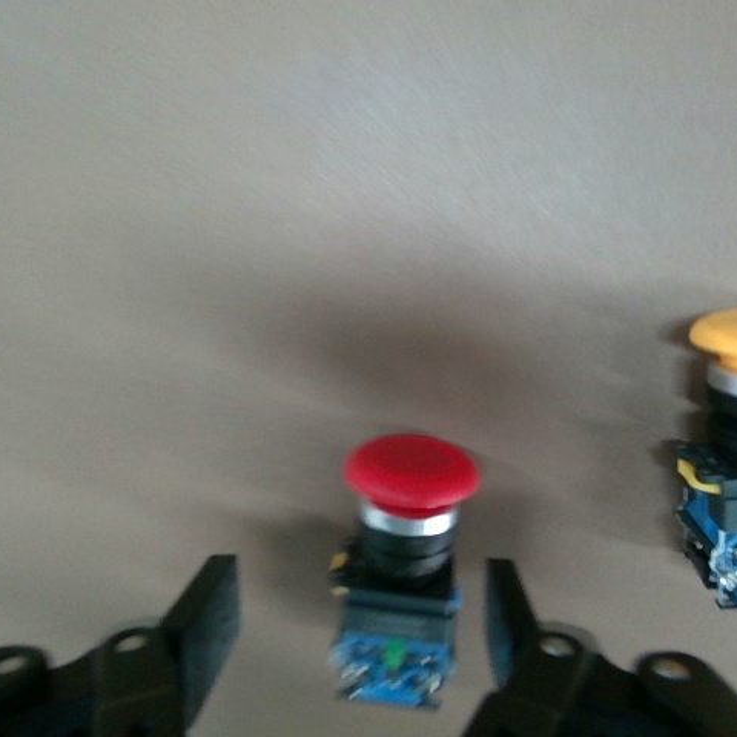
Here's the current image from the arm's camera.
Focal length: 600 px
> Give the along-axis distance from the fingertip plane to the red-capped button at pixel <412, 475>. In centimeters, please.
0.9 centimeters
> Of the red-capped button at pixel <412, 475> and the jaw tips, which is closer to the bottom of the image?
the jaw tips
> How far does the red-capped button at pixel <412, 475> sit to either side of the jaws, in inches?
0.5 inches right
